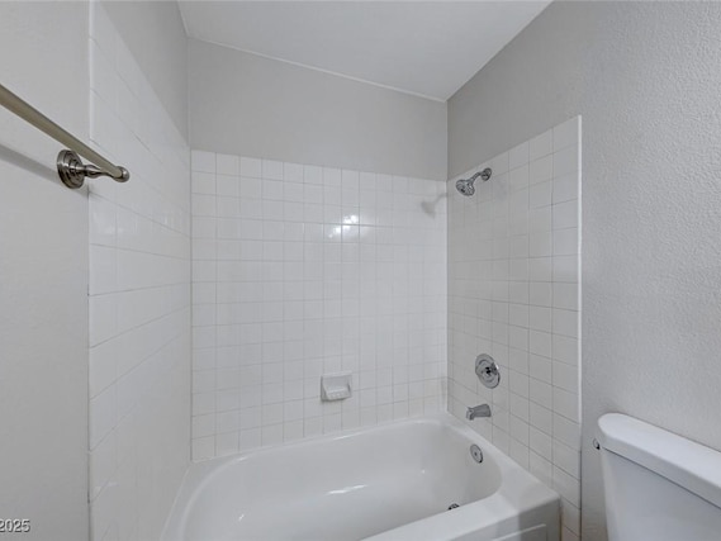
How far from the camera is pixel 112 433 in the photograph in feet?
2.25

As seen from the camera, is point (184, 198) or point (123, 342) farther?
point (184, 198)

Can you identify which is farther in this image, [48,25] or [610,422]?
[610,422]

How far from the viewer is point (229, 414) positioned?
145cm

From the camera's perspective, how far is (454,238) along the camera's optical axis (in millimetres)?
1771

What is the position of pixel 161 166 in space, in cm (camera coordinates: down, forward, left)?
(-36, 103, 68)

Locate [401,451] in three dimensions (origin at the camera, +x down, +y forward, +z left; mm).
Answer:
(1031, 1686, -232)

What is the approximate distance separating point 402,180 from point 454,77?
610 mm

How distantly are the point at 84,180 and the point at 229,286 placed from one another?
0.89 metres

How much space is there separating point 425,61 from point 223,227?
52.0 inches

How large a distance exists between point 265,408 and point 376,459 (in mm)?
685

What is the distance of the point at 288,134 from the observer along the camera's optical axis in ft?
5.09

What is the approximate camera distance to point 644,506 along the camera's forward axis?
0.76 m

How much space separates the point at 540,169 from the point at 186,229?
1.53 m

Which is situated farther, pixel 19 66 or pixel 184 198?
pixel 184 198

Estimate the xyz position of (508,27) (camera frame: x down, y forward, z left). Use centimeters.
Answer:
(-107, 130, -65)

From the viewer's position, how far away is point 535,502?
3.56 ft

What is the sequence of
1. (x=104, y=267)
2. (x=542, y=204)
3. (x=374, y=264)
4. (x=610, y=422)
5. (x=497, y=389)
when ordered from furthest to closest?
(x=374, y=264) → (x=497, y=389) → (x=542, y=204) → (x=610, y=422) → (x=104, y=267)

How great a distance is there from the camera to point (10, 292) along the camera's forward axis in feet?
1.44

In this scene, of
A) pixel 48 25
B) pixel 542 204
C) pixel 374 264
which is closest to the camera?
pixel 48 25

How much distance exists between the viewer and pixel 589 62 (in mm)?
1036

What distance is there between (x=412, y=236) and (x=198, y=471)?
158 cm

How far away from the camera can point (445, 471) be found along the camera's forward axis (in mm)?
1606
